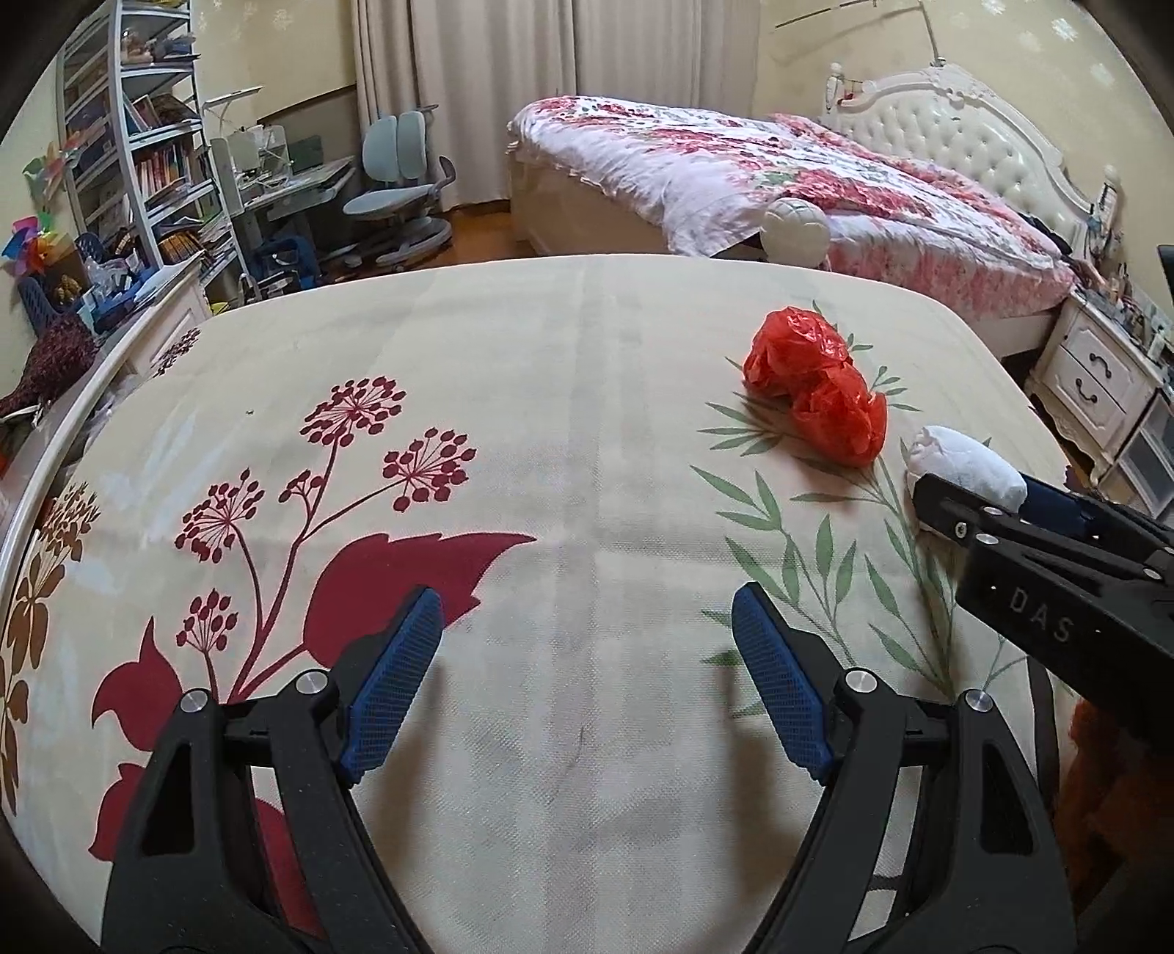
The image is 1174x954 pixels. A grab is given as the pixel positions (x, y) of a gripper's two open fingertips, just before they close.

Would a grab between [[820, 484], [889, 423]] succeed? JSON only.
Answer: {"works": true}

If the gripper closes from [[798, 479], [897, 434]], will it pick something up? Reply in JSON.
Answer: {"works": false, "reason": "blocked"}

